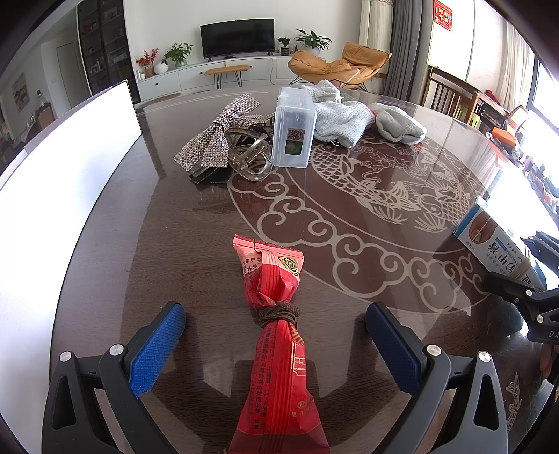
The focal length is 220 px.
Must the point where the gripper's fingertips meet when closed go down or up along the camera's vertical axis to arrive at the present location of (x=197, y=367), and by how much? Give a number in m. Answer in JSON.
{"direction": "down", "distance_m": 0.032}

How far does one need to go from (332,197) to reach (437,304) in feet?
0.38

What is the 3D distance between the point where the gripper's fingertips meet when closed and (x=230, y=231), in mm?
55

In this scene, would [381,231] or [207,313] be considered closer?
[207,313]

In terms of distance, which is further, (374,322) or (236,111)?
(236,111)

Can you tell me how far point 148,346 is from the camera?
6.7 centimetres

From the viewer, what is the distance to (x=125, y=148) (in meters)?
0.23

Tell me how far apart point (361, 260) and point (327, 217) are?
41mm

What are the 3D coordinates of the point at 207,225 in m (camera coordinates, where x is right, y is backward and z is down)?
(-0.048, -0.152, -0.012)

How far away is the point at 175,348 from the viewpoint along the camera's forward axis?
10.1 cm

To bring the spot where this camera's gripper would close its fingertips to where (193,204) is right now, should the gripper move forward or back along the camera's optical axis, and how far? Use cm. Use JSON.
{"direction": "forward", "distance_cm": 3.5}

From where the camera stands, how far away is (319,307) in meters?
0.12

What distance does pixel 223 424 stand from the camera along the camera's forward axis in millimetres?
78

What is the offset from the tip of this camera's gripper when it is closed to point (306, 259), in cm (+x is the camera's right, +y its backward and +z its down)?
(2.1, -0.4, -2.4)

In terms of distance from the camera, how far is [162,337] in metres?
0.08

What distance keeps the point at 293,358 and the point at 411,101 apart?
279.9 cm

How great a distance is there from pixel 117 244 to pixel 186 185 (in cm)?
8.2

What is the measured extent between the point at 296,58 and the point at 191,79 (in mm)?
1350

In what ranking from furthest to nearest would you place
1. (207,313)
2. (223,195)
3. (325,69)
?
(325,69)
(223,195)
(207,313)

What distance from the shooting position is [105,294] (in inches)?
4.63

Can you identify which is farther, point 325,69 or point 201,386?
point 325,69

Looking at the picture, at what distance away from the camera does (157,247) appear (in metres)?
0.14

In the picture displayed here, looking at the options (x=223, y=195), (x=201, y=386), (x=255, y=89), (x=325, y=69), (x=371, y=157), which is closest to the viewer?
(x=201, y=386)

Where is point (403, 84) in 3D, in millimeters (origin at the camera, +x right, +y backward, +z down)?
(1474, -1595, -1790)

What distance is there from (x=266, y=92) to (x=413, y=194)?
35.3cm

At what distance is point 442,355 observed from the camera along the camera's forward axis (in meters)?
0.05

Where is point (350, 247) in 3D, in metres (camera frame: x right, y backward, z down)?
(0.052, -0.139, 0.003)
